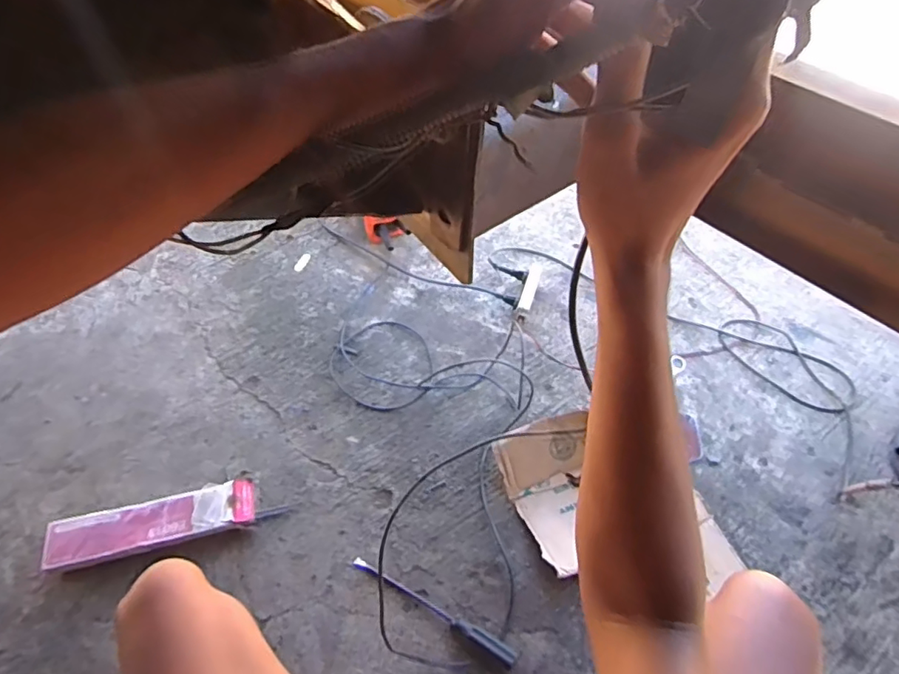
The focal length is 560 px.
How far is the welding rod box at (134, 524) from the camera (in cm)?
92.9
